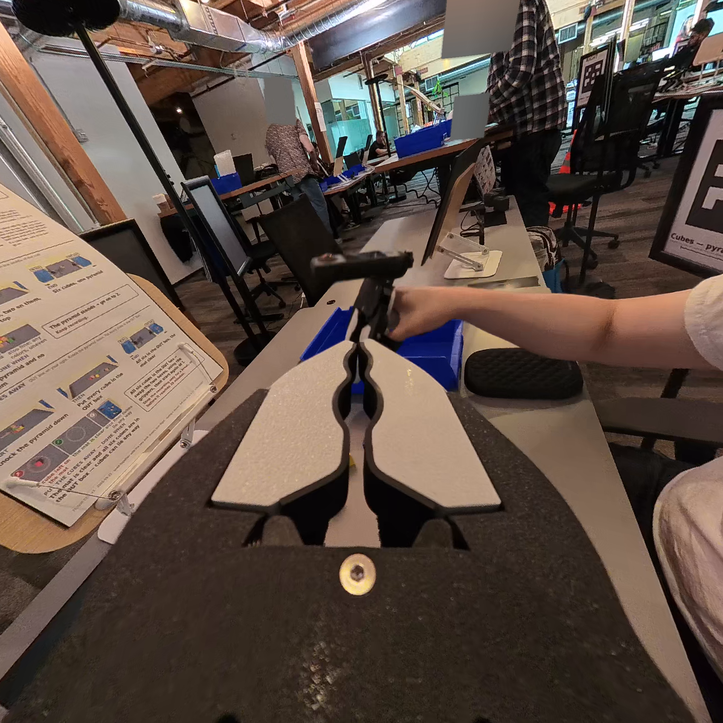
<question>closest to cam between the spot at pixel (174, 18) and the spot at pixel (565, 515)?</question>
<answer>the spot at pixel (565, 515)</answer>
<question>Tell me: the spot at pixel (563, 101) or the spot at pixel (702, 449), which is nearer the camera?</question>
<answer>the spot at pixel (702, 449)</answer>
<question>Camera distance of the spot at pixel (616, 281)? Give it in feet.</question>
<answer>about 6.4 feet</answer>
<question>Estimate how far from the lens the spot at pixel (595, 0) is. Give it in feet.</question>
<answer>about 14.6 feet</answer>
